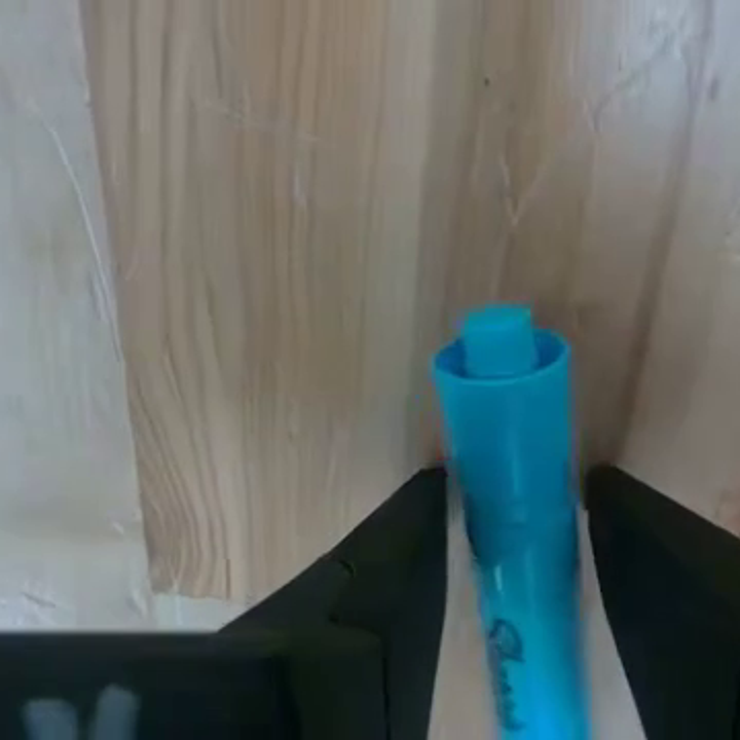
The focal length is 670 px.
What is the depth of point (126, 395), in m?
0.103
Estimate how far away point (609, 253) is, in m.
0.093
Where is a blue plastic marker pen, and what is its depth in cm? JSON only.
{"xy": [504, 366], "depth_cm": 8.8}
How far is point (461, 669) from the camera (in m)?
0.125
